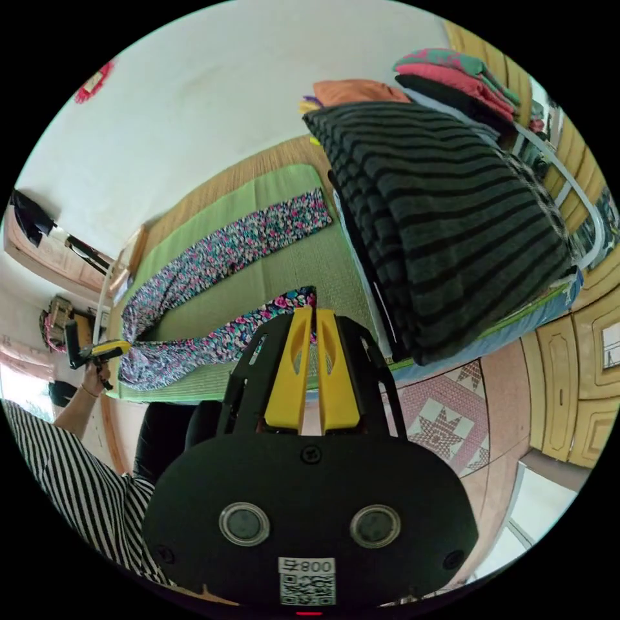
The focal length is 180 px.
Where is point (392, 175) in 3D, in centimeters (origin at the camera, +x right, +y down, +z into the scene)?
(6.6, -11.3, 11.3)

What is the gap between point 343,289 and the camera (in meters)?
0.34

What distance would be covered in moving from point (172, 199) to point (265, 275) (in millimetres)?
882

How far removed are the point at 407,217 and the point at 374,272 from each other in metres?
0.13

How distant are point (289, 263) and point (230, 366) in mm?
263

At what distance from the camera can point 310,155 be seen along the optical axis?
1.651 feet

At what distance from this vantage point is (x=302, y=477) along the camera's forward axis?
1.51 inches

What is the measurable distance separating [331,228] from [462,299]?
1.102 feet

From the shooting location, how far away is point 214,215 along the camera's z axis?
0.55 metres

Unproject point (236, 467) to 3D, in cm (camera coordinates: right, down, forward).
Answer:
(-2.2, 4.4, 3.9)

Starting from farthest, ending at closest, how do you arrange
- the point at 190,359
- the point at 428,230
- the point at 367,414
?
the point at 190,359 > the point at 428,230 > the point at 367,414

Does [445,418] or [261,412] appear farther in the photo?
[445,418]

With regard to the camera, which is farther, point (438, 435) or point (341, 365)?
point (438, 435)

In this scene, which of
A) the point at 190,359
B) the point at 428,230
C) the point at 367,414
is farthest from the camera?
the point at 190,359

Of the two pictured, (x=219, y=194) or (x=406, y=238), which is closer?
(x=406, y=238)

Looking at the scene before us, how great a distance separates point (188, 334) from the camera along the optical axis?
437mm

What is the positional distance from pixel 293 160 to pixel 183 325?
2.191 feet

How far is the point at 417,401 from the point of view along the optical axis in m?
0.67

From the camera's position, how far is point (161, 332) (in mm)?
484

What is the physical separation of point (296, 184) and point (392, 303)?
1.616 ft

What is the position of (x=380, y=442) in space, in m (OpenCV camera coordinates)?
(0.021, 0.040, 0.046)

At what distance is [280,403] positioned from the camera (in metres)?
0.06

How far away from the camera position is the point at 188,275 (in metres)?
0.50
